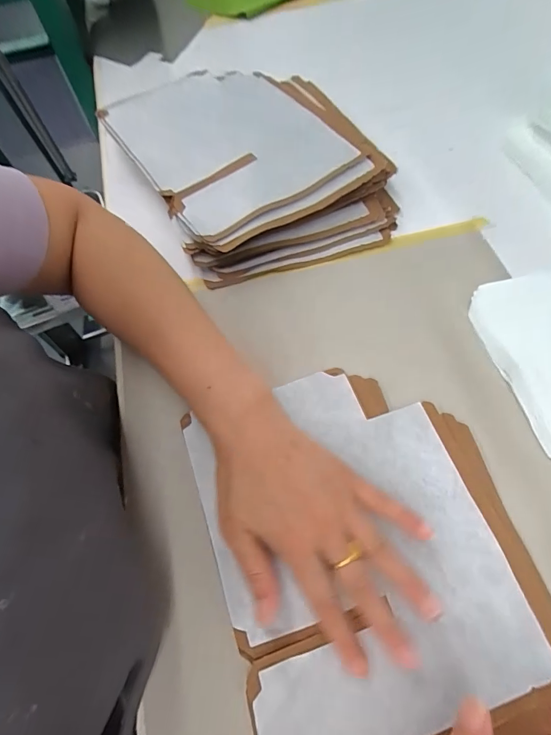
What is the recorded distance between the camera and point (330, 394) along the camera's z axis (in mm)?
328

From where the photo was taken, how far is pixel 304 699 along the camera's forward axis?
0.780 feet

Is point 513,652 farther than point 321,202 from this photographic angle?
No

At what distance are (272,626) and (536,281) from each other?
35.0 cm

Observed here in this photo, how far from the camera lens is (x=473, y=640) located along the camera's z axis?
0.818 feet

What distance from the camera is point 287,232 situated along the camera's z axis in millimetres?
391

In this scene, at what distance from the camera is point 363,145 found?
416 millimetres

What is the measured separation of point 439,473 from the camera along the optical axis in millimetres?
296

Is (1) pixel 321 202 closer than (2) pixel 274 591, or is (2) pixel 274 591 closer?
(2) pixel 274 591

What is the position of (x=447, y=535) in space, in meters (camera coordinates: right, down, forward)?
(0.118, 0.115, 0.275)

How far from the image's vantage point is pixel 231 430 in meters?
0.257

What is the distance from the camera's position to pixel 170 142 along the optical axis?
1.465 ft

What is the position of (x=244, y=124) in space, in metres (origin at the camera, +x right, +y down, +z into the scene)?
(-0.033, -0.253, 0.417)

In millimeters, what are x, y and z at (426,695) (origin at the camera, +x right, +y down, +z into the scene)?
(89, 194, 238)

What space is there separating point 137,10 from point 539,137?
694 mm

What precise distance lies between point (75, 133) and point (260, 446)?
1171 mm

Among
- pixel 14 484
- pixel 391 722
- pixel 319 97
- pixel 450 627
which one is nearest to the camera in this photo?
pixel 14 484

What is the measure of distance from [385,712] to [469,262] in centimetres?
35.4

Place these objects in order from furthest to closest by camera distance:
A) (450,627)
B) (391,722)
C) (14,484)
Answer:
1. (450,627)
2. (391,722)
3. (14,484)

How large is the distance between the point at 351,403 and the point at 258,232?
180mm

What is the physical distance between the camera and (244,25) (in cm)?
61.5

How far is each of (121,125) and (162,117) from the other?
4.8 centimetres

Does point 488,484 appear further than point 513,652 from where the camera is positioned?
Yes
